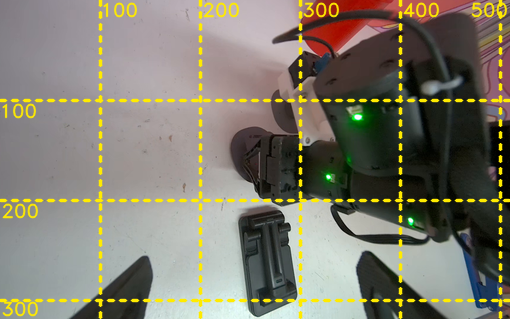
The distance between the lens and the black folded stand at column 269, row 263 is 26 cm.
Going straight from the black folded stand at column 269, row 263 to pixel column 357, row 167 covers 18 cm.
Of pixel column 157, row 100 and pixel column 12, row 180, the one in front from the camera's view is pixel column 12, row 180.
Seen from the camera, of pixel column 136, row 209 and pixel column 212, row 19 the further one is pixel column 212, row 19.
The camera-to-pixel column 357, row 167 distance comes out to 14 cm.
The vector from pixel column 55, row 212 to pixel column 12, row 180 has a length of 5 cm.
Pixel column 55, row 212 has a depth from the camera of 19 cm.
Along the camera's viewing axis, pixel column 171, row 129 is 26 cm out.
